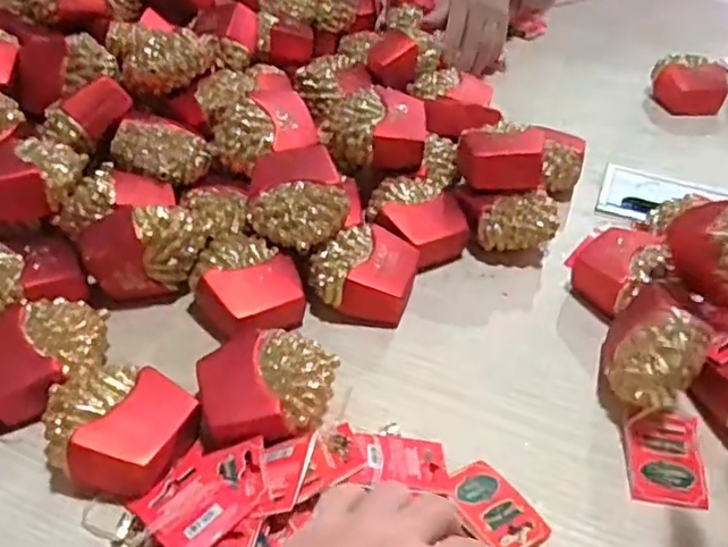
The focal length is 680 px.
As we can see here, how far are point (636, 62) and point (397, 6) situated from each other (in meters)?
0.31

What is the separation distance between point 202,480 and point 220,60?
15.80 inches

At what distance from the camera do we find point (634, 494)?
0.41 m

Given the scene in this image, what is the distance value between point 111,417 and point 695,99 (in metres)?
0.67

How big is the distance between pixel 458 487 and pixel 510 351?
0.429 feet

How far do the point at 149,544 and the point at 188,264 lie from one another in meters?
0.21

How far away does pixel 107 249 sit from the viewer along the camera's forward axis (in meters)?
0.48

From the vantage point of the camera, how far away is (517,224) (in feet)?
1.77

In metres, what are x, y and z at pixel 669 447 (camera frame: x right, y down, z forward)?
(0.192, 0.109, 0.427)

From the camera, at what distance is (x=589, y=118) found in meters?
0.74

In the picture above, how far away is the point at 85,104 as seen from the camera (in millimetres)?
531

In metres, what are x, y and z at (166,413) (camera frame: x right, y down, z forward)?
(-0.116, 0.082, 0.397)

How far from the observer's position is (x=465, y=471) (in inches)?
16.04

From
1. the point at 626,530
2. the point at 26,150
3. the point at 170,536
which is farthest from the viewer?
the point at 26,150

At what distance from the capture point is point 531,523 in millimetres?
388

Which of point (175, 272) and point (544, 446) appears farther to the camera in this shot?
point (175, 272)

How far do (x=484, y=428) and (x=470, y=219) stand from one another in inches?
7.22

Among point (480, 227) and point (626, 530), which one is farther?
point (480, 227)

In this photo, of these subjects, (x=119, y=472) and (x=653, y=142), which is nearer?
(x=119, y=472)

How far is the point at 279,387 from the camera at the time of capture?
1.328ft

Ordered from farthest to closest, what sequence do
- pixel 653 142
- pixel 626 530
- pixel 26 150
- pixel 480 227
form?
pixel 653 142, pixel 480 227, pixel 26 150, pixel 626 530

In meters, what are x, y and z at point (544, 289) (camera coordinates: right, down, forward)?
(0.144, 0.013, 0.541)

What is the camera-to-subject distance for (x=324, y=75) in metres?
0.64
